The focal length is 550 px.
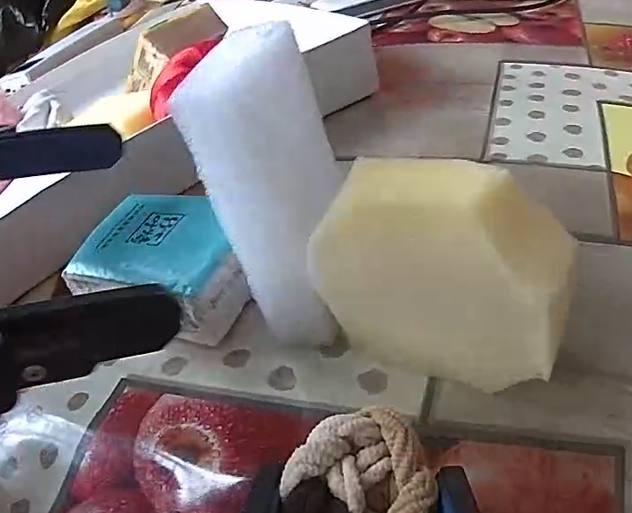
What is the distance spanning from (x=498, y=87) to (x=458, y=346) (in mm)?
203

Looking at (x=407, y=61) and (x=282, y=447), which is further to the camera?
(x=407, y=61)

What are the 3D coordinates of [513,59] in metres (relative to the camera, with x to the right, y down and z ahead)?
(0.118, -0.125, 0.314)

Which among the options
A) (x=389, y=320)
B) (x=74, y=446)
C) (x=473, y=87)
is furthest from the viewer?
(x=473, y=87)

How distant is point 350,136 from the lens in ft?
0.897

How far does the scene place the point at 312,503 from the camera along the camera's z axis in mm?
98

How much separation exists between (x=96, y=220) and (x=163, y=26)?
12.6cm

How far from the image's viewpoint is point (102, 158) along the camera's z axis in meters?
0.203

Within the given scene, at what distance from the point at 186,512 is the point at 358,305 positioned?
73 millimetres

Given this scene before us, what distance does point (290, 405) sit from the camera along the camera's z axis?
0.513ft

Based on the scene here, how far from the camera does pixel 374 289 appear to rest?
135 mm

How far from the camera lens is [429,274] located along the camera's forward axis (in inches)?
4.76

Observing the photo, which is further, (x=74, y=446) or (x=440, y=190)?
(x=74, y=446)

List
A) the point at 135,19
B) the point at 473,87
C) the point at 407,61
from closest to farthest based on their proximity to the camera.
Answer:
the point at 473,87 < the point at 407,61 < the point at 135,19

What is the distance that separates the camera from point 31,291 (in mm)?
233

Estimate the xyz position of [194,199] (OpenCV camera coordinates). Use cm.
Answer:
(-4.5, -2.2, 20.4)

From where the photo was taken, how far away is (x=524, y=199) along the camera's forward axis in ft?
0.377

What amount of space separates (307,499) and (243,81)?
95mm

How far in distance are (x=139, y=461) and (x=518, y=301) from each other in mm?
117

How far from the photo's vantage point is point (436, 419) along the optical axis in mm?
141

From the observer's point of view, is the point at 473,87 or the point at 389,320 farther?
the point at 473,87

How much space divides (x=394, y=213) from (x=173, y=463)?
95 mm

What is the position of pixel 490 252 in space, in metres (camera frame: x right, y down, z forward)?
(0.036, -0.001, 0.110)
